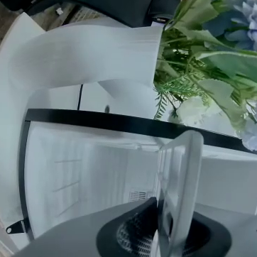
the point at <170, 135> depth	122 mm.
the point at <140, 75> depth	119 mm.
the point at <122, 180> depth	305 mm.
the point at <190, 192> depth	42 mm.
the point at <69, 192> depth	250 mm.
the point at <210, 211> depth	50 mm.
